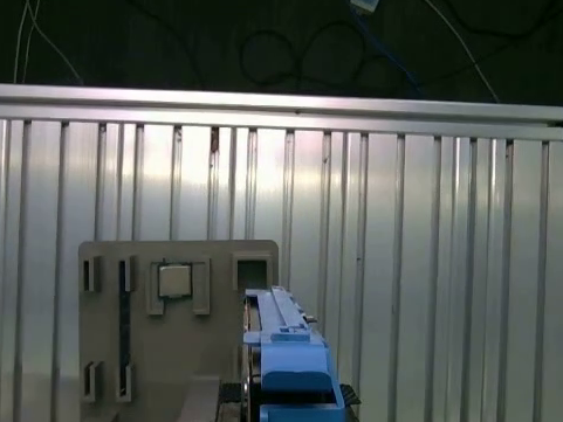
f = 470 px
- If you measured from the camera, would the spot at (46, 130) or the disk at pixel (286, 409) be closer?
- The disk at pixel (286, 409).
- I want to know how far the spot at (364, 361) is from the camera. I need it in m.
- 0.498 metres.
- Distance of the grey fixture at pixel (173, 338) from the lens (m)?
- 0.473 metres.
- How far would I have to move to get from the disk at pixel (286, 409) to the spot at (206, 246) in a straight line (m)?
- 0.373 metres.
